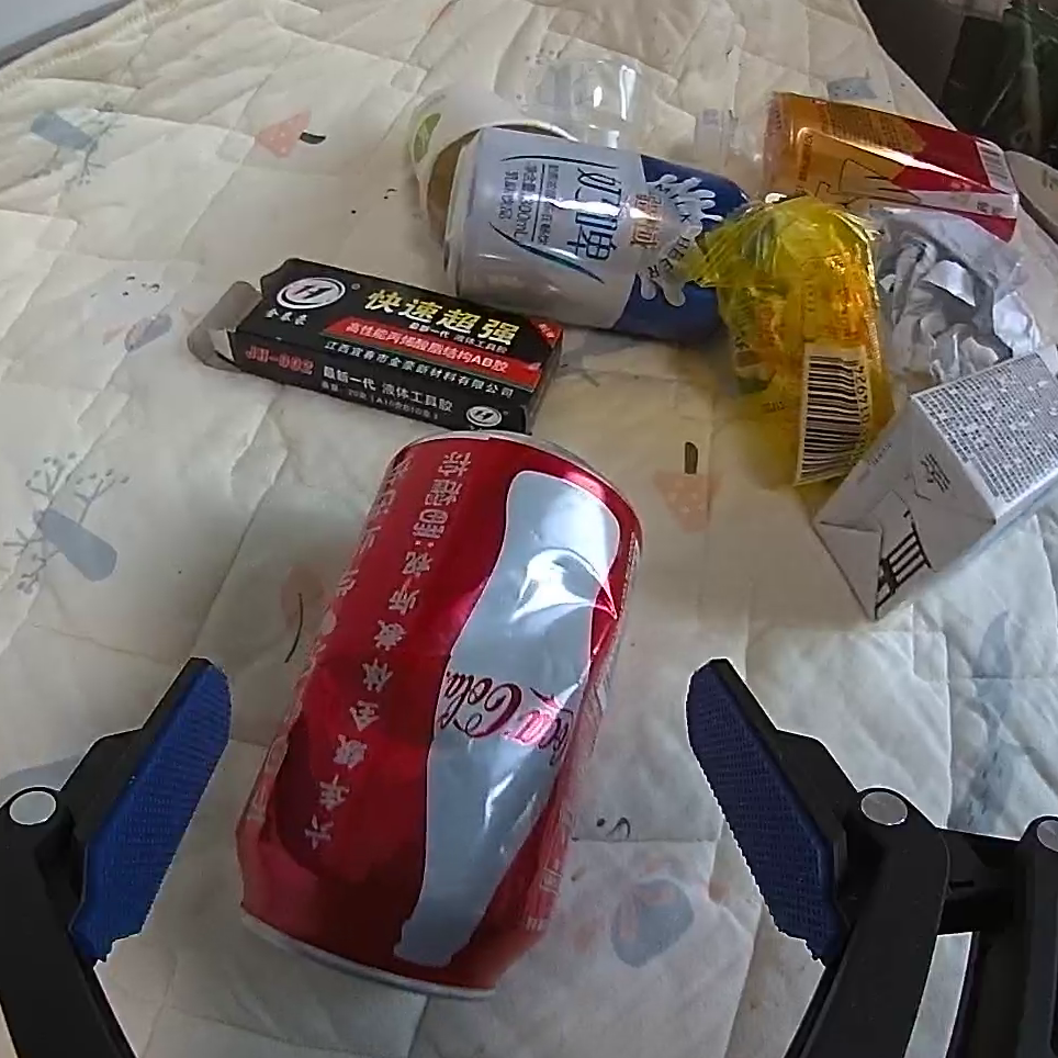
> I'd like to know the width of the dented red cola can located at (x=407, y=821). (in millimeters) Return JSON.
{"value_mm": 55}
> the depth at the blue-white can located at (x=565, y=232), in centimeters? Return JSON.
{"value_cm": 20.3}
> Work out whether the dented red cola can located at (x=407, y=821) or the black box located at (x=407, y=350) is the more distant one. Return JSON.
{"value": "black box"}
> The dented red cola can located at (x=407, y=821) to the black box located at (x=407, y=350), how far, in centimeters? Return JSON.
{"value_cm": 15.2}
